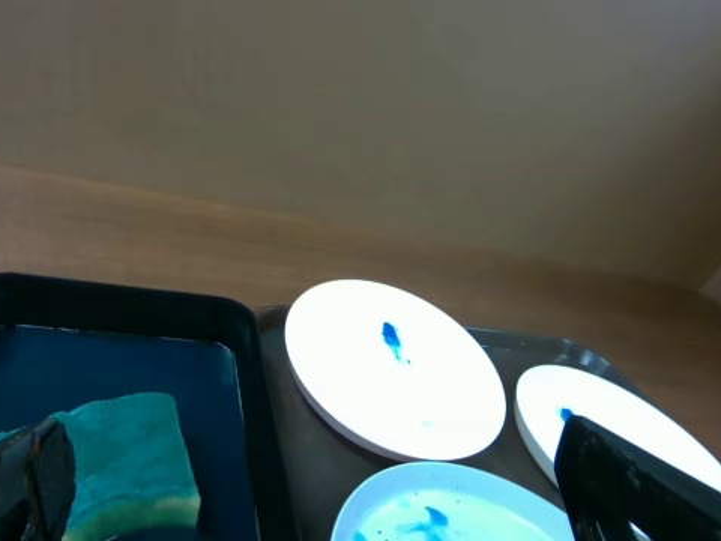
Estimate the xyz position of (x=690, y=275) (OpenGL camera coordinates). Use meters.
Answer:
(0.617, -0.010, -0.970)

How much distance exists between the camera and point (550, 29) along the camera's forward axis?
0.61 m

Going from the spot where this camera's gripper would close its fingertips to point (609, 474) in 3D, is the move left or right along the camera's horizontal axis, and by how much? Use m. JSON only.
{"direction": "right", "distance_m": 0.049}

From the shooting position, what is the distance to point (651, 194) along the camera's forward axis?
2.690 feet

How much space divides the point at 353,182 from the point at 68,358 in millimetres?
415

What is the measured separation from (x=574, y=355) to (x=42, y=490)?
555 mm

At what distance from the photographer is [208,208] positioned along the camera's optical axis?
0.57 metres

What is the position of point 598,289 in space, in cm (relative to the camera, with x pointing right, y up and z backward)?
(37.1, -3.0, -80.0)

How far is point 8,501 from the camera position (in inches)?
2.86

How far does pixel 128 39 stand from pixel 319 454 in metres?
0.43

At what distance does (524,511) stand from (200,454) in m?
0.20

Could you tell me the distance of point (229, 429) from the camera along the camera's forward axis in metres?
0.30

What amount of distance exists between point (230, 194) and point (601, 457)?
55.7cm

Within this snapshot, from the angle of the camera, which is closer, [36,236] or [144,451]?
[144,451]

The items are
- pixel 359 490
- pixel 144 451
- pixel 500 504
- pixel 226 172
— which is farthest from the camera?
pixel 226 172

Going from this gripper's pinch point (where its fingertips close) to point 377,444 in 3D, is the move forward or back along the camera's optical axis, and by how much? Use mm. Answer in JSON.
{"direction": "forward", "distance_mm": 222}

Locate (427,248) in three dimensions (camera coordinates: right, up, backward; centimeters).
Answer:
(9.2, 3.1, -70.3)

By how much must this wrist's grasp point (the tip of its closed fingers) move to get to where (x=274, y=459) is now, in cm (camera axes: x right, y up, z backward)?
(-3.9, -7.2, -17.6)

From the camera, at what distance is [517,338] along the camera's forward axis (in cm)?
53.4

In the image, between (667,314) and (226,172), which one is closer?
(226,172)

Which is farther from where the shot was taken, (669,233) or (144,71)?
(669,233)

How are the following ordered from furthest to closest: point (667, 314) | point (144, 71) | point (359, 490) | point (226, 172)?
point (667, 314), point (226, 172), point (144, 71), point (359, 490)

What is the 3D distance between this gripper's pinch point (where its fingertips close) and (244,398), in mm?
243

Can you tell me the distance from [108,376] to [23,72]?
0.35 metres

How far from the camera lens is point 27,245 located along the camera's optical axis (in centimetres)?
39.4

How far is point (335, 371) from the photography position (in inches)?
14.80

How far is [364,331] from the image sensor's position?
42.9cm
